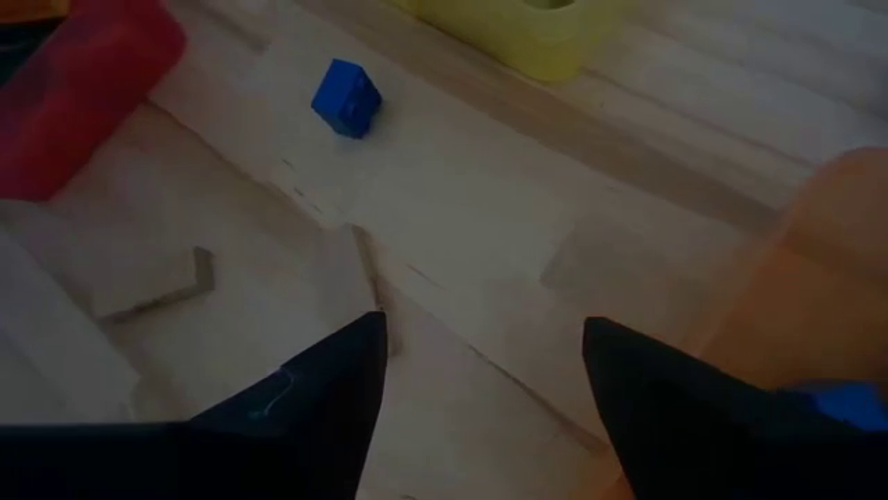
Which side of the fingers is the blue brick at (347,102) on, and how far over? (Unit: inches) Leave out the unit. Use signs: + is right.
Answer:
-2.6
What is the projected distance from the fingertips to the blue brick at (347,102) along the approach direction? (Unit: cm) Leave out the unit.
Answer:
16.7
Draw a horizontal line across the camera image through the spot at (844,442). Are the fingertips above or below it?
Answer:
above
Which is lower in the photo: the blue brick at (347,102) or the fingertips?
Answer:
the fingertips
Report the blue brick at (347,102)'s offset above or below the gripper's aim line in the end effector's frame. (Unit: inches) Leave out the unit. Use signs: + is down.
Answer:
-1.8
